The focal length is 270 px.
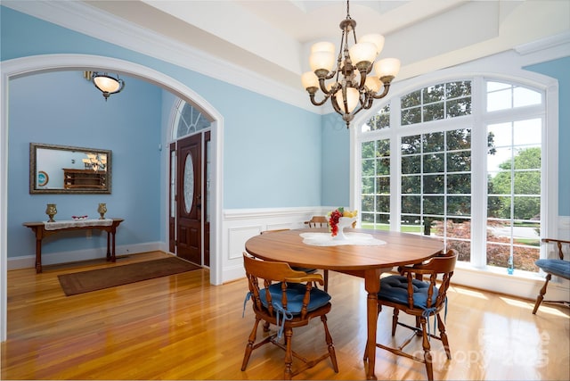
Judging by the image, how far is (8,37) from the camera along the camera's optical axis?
221 centimetres

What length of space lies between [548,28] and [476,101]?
3.05 ft

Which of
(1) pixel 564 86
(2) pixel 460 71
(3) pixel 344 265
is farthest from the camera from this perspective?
(2) pixel 460 71

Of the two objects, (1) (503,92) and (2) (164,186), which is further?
(2) (164,186)

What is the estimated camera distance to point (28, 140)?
4387mm

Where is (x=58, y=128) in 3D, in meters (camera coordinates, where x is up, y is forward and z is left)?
(1.08, 4.66, 3.94)

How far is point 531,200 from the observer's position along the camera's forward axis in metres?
3.21

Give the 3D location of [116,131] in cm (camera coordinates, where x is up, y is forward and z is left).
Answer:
(117, 531, 335)

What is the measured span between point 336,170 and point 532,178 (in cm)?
268

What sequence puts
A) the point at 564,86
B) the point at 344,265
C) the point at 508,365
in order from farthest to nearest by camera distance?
the point at 564,86 → the point at 508,365 → the point at 344,265

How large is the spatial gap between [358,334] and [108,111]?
18.7 ft

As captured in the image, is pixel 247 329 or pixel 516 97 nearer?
pixel 247 329

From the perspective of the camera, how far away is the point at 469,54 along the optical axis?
340cm

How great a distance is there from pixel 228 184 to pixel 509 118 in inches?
146

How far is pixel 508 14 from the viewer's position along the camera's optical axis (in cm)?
275

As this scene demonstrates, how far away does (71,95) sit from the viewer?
4797mm

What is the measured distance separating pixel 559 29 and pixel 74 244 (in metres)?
7.45

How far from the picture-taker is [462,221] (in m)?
3.67

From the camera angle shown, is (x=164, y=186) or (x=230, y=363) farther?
(x=164, y=186)

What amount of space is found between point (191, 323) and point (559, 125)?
443cm

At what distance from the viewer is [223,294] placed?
10.7 feet

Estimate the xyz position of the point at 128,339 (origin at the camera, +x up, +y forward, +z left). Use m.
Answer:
(-1.25, 2.26, 1.32)

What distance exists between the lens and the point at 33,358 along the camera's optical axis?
6.49 ft
